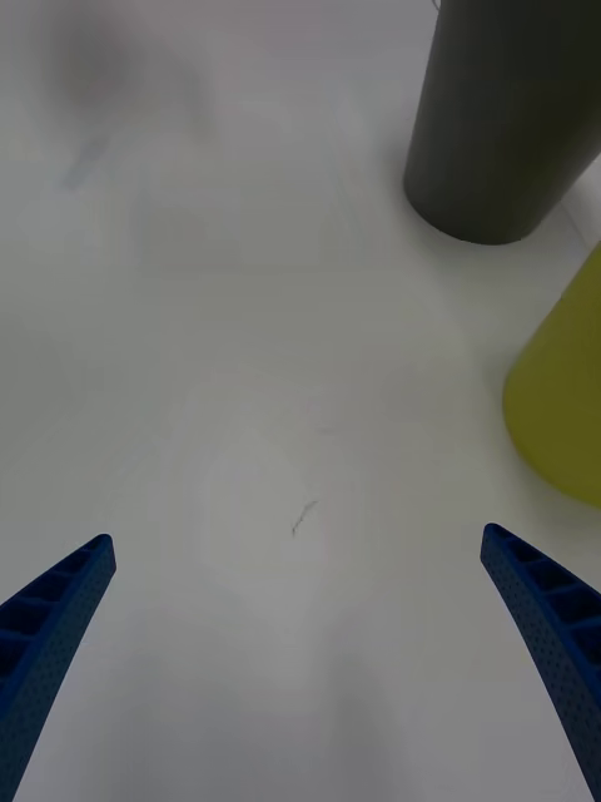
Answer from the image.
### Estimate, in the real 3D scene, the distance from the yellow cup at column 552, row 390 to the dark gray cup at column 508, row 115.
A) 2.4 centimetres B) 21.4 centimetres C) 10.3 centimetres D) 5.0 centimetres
B) 21.4 centimetres

